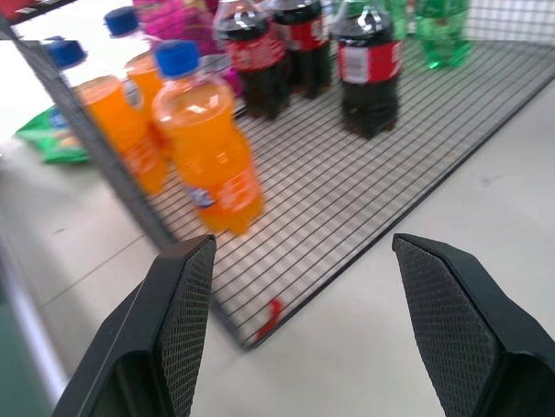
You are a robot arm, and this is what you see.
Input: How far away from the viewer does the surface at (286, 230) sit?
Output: approx. 0.314m
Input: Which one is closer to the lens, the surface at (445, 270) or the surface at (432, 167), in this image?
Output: the surface at (445, 270)
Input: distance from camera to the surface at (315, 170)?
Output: approx. 0.364m
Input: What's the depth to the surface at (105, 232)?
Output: approx. 0.364m
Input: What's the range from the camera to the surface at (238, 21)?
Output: approx. 0.361m
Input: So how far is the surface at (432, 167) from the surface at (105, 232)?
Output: approx. 0.326m
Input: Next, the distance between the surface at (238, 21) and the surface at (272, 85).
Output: approx. 0.076m
